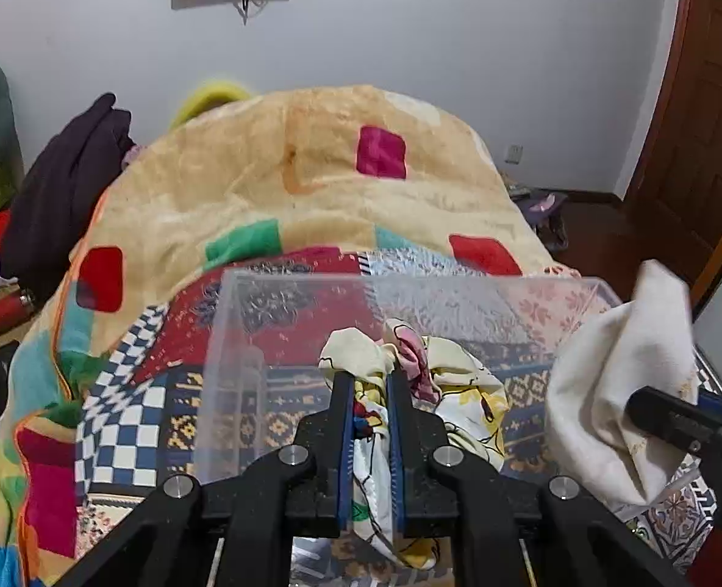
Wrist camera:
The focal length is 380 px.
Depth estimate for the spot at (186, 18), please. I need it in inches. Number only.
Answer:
35.7
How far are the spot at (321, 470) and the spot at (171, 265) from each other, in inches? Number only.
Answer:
17.5
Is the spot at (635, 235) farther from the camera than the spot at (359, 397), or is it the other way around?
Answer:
spot at (635, 235)
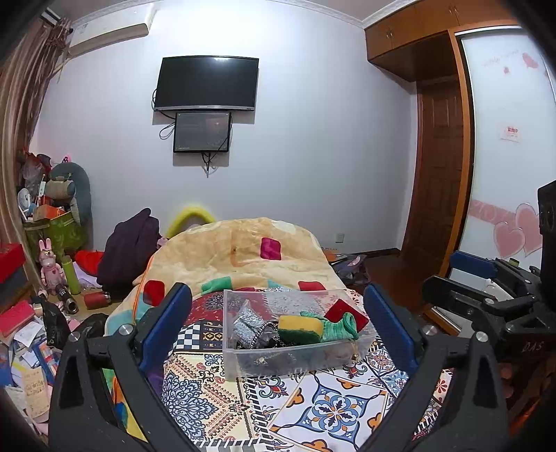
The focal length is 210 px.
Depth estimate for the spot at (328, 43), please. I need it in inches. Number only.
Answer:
53.1
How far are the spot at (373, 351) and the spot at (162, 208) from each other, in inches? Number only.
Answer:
61.3
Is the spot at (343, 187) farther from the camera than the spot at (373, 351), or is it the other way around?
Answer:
spot at (343, 187)
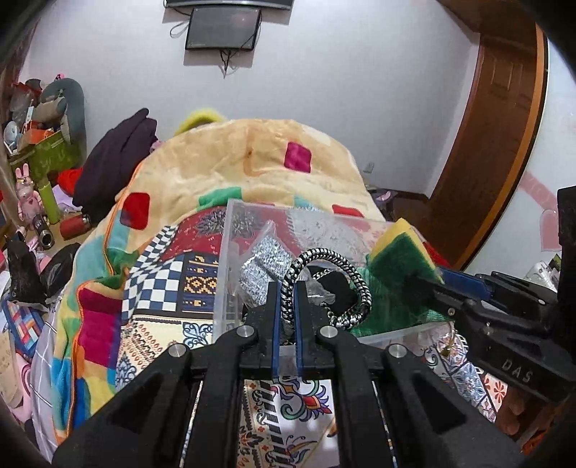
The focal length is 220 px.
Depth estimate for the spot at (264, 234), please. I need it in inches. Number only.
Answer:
7.8
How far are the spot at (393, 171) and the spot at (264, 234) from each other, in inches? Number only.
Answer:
74.6
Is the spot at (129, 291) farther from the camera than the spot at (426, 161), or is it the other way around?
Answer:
spot at (426, 161)
